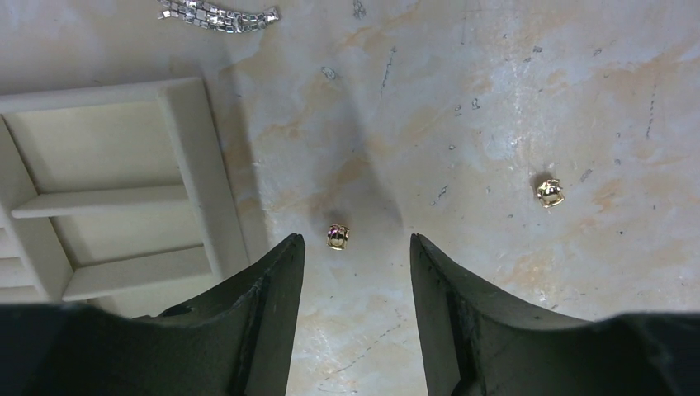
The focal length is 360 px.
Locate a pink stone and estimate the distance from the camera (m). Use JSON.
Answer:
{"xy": [338, 238], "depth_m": 0.164}

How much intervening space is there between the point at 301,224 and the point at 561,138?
11.6cm

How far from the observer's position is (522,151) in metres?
0.147

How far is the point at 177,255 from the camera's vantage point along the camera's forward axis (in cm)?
16.5

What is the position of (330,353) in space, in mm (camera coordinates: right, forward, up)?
(-14, 196, -86)

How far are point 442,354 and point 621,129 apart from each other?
12.0cm

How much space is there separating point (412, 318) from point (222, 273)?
0.098 m

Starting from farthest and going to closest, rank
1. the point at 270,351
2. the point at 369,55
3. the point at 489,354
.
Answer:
the point at 369,55 → the point at 270,351 → the point at 489,354

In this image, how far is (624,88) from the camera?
136 millimetres

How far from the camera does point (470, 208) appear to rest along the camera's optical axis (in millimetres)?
158

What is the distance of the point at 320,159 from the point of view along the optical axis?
0.493 feet

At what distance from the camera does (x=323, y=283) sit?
0.580 feet

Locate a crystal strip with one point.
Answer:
[219,15]

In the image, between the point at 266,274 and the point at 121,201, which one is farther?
the point at 121,201

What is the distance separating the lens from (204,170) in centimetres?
13.3

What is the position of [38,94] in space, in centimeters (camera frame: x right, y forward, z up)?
(-11.4, 12.7, 3.7)

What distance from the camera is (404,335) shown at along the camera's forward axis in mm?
190

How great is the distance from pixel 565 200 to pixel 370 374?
0.453 ft

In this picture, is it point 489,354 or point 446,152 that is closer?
point 489,354
